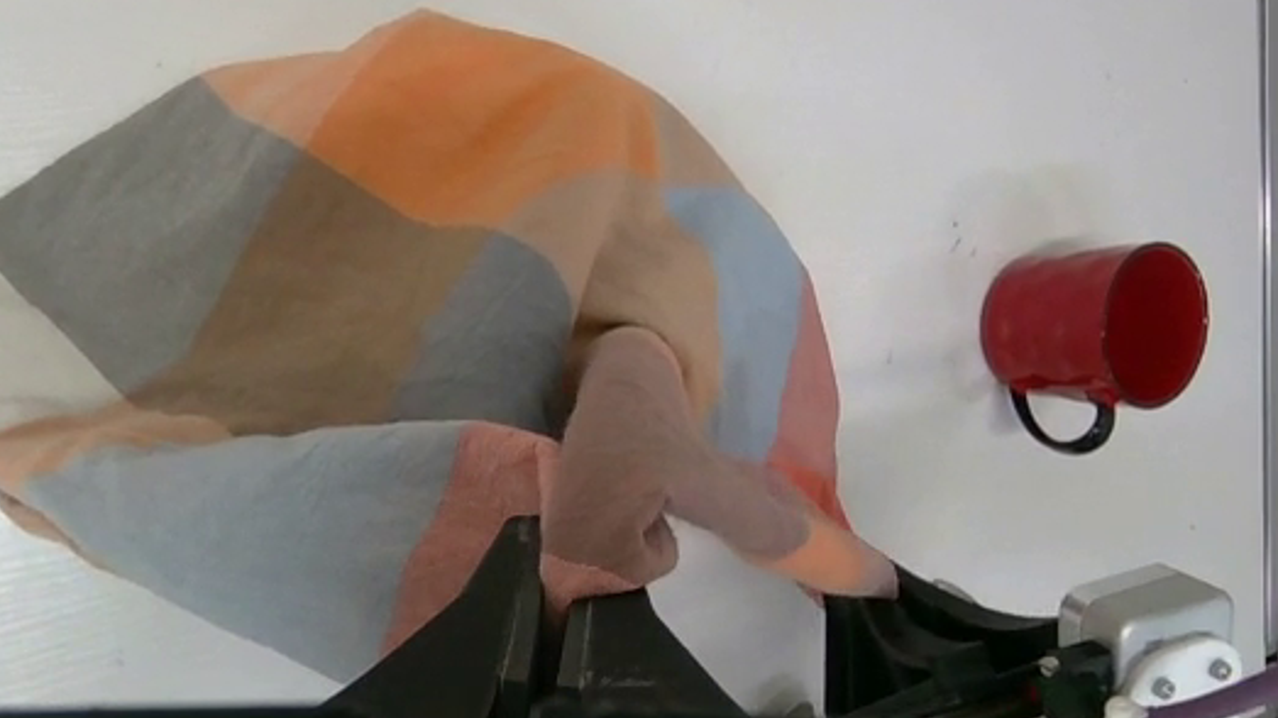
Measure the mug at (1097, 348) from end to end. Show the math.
Real span ≈ 10.1 cm
Endpoints: (1087, 252), (1107, 439)
Apparent span = √((1107 - 1087)² + (439 - 252)²) = 188 px
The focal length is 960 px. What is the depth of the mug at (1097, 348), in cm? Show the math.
Depth = focal length × real span / apparent span = 960 × 10.1 / 188 = 51.6 cm
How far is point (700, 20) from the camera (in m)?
0.459
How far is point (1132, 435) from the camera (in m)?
0.640
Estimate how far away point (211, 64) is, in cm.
36.8
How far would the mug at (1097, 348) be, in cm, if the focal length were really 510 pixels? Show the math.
Depth = focal length × real span / apparent span = 510 × 10.1 / 188 = 27.4 cm
